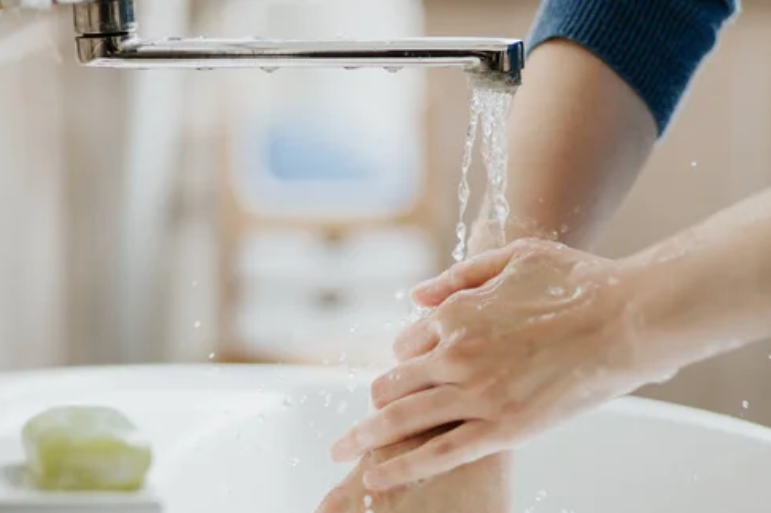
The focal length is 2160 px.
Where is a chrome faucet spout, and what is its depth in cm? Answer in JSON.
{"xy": [309, 54], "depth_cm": 97.6}
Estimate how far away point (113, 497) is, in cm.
87.9
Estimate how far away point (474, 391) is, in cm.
101.6
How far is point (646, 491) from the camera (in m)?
1.11
